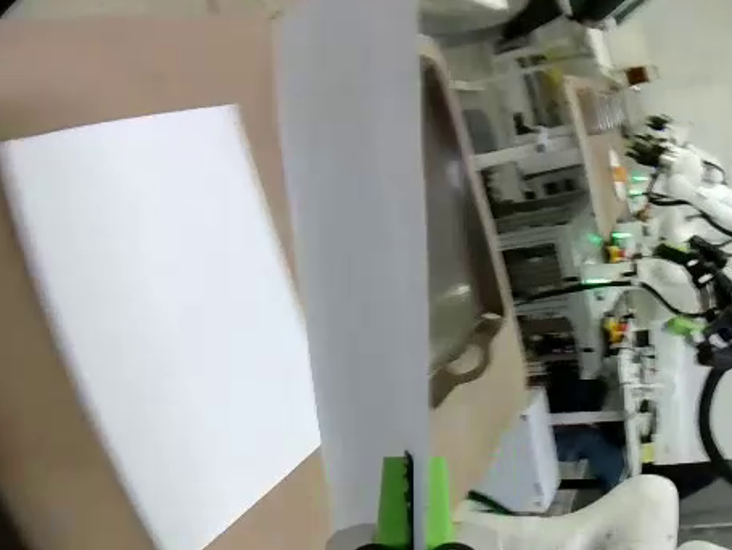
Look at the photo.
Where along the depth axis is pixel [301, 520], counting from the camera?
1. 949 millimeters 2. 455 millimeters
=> 2
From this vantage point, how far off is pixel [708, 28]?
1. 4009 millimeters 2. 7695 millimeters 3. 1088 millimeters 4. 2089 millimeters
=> 1
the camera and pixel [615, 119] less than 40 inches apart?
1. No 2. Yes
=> 1
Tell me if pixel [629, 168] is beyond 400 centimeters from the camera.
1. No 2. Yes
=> 1
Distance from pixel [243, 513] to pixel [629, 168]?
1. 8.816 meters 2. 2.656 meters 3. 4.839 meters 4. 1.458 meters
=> 2
